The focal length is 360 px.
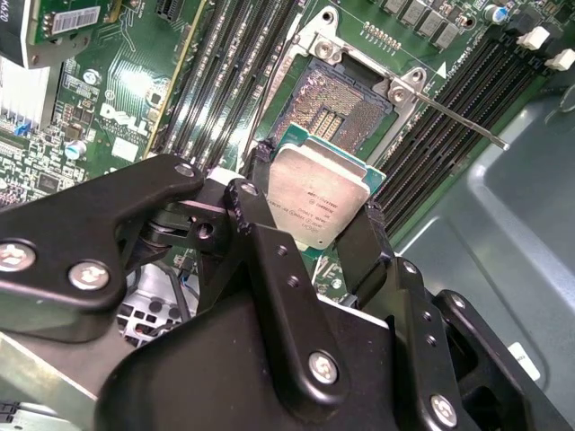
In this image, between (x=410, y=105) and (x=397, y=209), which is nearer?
(x=410, y=105)

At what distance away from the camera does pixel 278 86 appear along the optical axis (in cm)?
18.6

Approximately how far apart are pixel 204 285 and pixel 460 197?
17.2 cm

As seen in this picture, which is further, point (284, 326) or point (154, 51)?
point (154, 51)

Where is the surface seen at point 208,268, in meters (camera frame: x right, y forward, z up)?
(-0.024, 0.109, -0.017)

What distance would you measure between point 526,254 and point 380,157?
0.293ft

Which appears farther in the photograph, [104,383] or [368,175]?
[368,175]

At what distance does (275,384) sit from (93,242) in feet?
0.140

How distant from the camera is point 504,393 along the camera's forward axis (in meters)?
0.089

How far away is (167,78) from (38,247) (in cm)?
14.7

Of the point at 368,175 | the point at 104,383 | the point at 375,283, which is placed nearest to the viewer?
the point at 104,383

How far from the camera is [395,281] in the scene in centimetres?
11.2

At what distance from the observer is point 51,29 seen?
11.5 cm

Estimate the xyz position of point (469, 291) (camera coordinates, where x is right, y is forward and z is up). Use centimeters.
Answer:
(9.4, 18.1, -4.0)

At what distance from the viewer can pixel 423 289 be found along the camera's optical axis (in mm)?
113

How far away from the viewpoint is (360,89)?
0.608 ft

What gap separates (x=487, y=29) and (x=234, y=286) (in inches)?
6.96

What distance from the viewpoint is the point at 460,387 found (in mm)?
99

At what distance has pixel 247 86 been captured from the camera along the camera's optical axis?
7.32 inches

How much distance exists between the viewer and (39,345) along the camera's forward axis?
0.187ft

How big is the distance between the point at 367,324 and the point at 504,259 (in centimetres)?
11.7

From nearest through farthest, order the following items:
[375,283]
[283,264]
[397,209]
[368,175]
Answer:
1. [283,264]
2. [375,283]
3. [368,175]
4. [397,209]

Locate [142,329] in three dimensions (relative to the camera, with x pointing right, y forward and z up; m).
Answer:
(-0.115, 0.281, -0.092)
